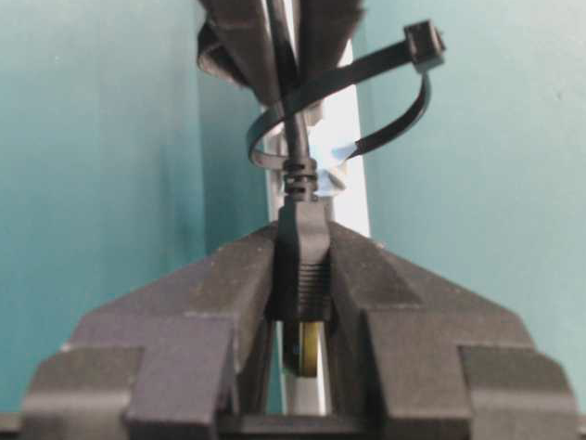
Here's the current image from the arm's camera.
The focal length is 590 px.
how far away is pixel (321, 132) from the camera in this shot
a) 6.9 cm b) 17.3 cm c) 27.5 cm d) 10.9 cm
b)
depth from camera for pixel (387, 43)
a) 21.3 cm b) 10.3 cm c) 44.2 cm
a)
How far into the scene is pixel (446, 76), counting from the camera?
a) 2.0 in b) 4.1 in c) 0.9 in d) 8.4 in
d)
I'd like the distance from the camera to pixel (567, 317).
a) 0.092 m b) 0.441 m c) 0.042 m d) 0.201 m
d)
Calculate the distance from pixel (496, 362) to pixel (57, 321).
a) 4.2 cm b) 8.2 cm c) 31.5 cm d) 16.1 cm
d)
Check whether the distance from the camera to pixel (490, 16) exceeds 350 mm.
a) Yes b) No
b)
